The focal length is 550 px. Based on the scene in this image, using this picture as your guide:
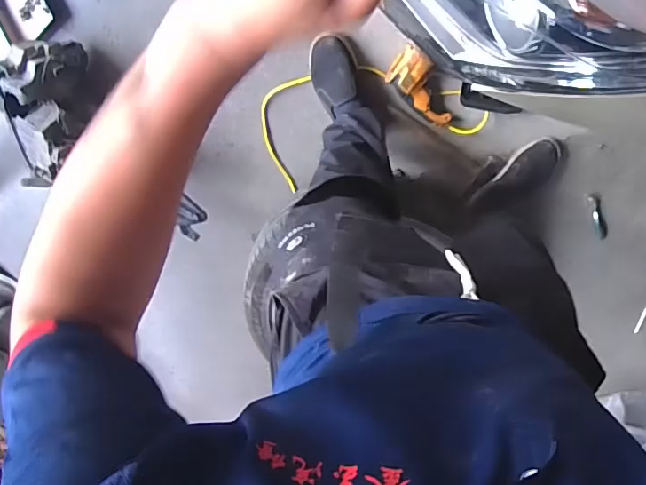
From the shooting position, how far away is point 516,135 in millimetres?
1293

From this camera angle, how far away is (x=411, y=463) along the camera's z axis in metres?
0.246

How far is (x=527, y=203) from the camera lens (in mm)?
1289

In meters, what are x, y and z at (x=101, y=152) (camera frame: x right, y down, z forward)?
(-0.131, -0.045, 0.292)

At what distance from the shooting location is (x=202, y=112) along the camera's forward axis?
29.7 centimetres

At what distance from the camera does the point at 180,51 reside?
10.88 inches

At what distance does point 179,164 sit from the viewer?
1.038ft

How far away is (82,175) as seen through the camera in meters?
0.294

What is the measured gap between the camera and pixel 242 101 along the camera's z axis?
50.46 inches

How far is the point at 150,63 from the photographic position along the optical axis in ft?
0.943

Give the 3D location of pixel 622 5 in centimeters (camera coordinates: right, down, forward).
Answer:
(26.8, -22.2, 41.4)
